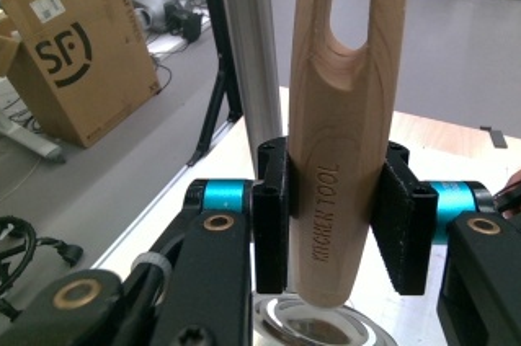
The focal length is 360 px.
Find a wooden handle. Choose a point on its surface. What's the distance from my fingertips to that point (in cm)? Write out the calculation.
Where the fingertips would meet: at (326, 173), depth ≈ 11.4 cm
Wooden handle: at (342, 90), depth ≈ 7.9 cm
Forward = object depth - fingertip depth = 7.9 - 11.4 = -3.5 cm
Right of the fingertips ≈ 0.1 cm
Down from the fingertips ≈ -2.1 cm
Total distance = √(forward² + right² + down²) = √((-3.5)² + 0.1² + (-2.1)²) = 4.1 cm
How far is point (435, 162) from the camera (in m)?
0.564
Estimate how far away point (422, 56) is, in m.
1.993
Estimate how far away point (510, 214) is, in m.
0.310
